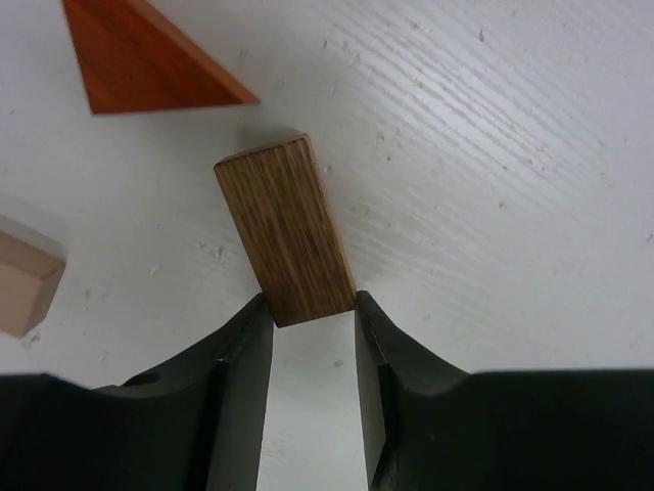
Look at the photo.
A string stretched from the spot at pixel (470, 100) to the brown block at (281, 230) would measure 7 centimetres.
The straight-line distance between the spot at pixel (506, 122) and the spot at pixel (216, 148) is 10 centimetres.
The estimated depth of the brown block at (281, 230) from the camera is 13 centimetres.
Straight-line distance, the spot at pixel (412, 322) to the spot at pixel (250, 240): 7 centimetres.
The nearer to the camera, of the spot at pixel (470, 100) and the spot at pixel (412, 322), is the spot at pixel (470, 100).
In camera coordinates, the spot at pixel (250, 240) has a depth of 13 centimetres.
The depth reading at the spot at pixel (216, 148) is 14 centimetres.
